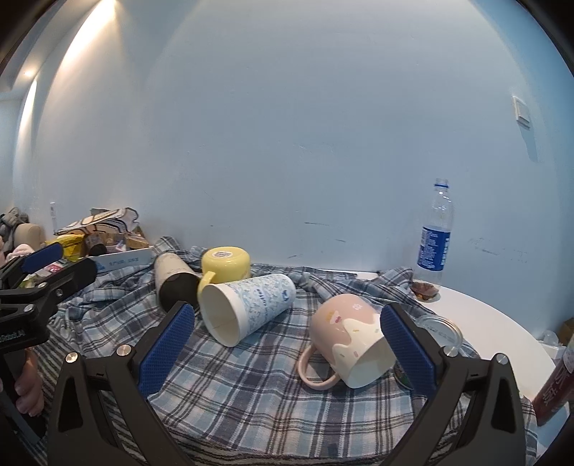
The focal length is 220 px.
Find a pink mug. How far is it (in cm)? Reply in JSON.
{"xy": [350, 341], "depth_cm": 19.0}
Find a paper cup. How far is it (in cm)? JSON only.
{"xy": [251, 305], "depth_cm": 26.5}
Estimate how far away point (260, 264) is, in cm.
55.3
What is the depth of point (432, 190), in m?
0.44
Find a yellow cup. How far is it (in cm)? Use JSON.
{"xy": [226, 264], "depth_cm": 33.5}
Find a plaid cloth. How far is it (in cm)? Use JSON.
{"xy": [251, 387], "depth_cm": 20.1}
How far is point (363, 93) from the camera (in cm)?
40.6
